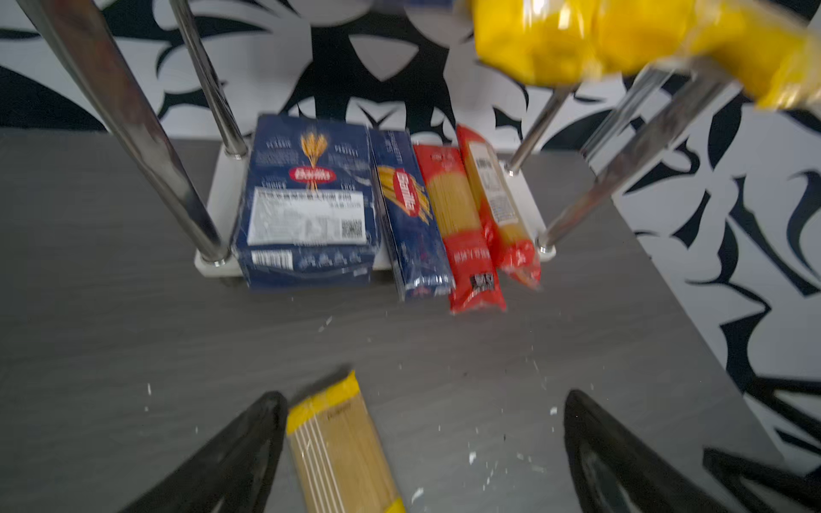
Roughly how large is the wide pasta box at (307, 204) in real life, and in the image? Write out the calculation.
Real size: about 20.3 cm
Edge pixels: (307, 118), (307, 285)
Size in the image = 285 - 118 = 167 px
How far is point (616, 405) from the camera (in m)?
0.431
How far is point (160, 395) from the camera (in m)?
0.309
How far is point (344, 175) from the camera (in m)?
0.348
